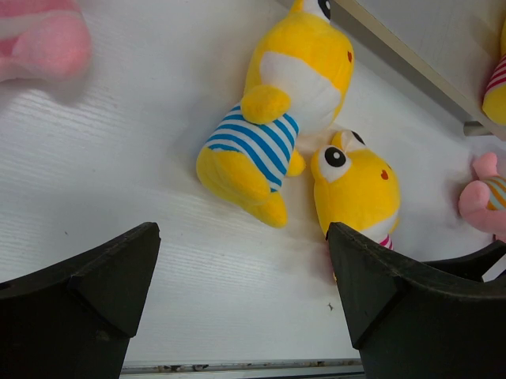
Taken left-right from the claw, the blue-striped yellow toy @ x=301, y=65 is located 4.2 cm right.
The striped pink toy @ x=44, y=35 is located 15.3 cm from the end effector's fingertips.
